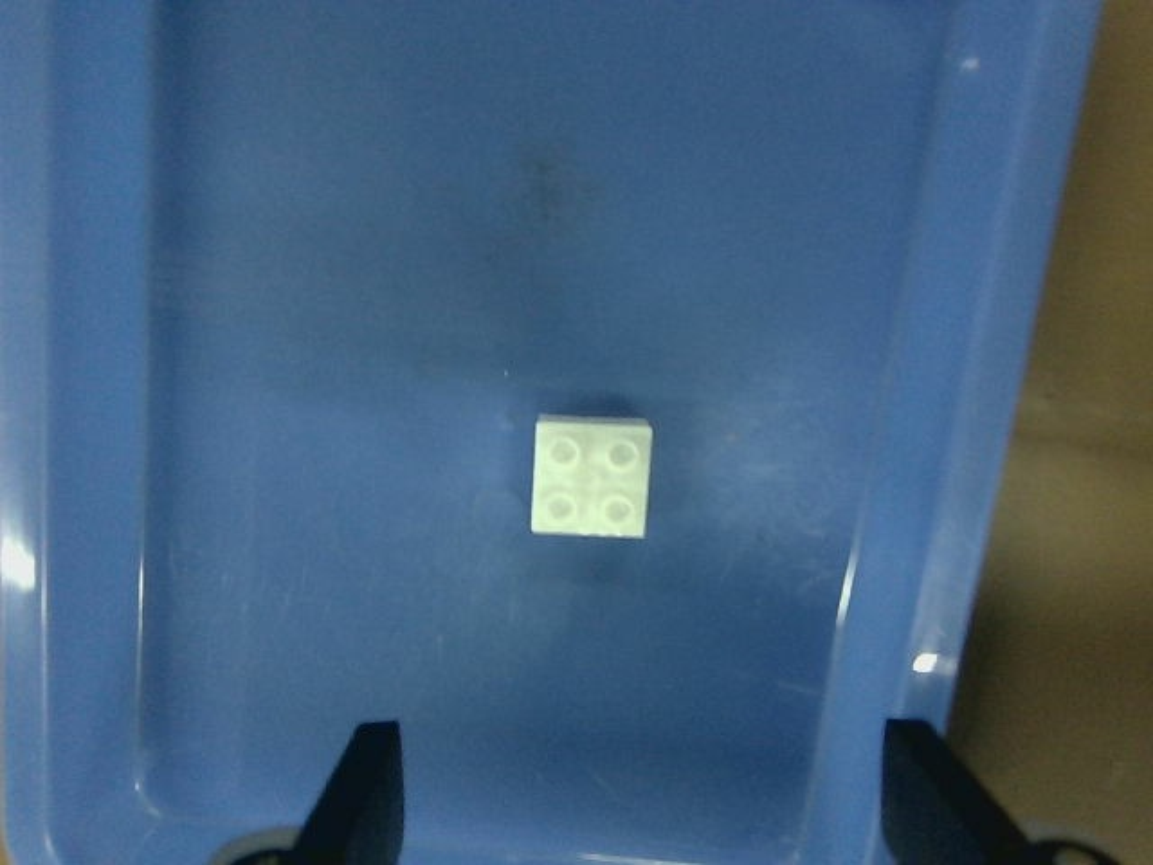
**Which way in the image, up or down, should the robot move the blue tray at (321, 242) to put it at the white block at (590, 464)?**
Down.

**Is the white block at (590, 464) too wide for gripper fingers that max out at 14 millimeters? Answer yes or no.**
Yes.

**I need the blue tray at (321, 242) at the white block at (590, 464). Do I move it left or right in the picture?**
Right.

